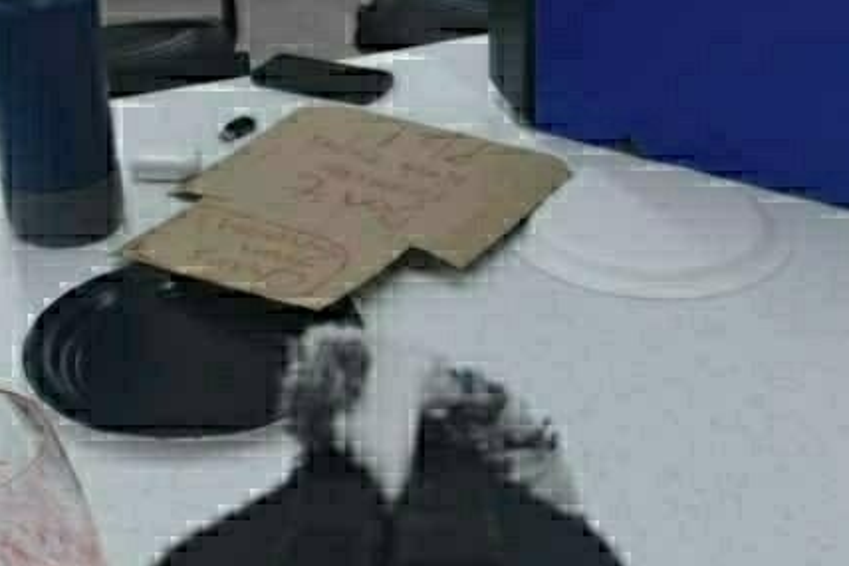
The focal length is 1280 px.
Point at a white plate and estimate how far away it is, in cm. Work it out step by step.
Pixel: (651, 233)
Opposite edges: (536, 216), (784, 252)
Span in the image = √((784 - 536)² + (252 - 216)²) = 251 px
True span ≈ 18.5 cm
Distance = focal length × true span / span in the image = 1280 × 18.5 / 251 = 94.3 cm
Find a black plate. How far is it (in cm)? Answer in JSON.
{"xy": [165, 344], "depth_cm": 83.6}
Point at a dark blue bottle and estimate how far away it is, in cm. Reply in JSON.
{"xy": [46, 84], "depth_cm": 87.3}
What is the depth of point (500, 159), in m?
1.024
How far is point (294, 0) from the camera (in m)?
3.860
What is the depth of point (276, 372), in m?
0.811
